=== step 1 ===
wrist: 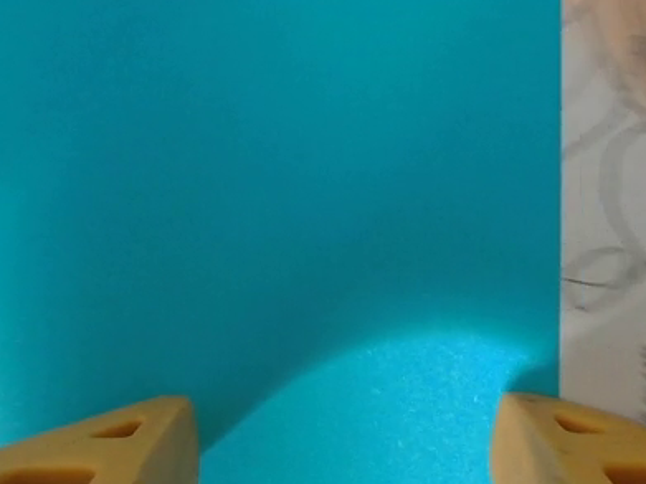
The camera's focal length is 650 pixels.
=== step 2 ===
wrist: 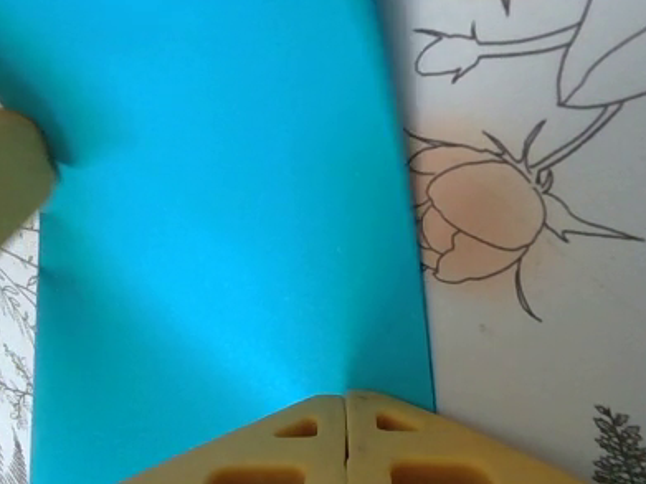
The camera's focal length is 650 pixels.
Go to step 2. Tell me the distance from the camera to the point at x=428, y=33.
~6.5 centimeters
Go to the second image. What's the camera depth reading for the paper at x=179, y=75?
~8.8 centimeters
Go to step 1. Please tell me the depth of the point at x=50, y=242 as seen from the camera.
~11.7 centimeters
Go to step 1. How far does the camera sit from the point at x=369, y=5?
~8.0 centimeters
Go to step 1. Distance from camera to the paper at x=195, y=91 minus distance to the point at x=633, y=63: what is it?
~3.3 centimeters
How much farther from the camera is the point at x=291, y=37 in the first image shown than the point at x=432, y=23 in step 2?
2.3 centimeters
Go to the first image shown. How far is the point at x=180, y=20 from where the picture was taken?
~9.4 centimeters
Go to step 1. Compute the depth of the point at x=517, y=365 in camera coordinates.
~8.9 centimeters
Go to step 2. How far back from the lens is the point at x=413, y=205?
~7.4 centimeters
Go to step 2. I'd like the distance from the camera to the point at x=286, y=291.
~9.3 centimeters
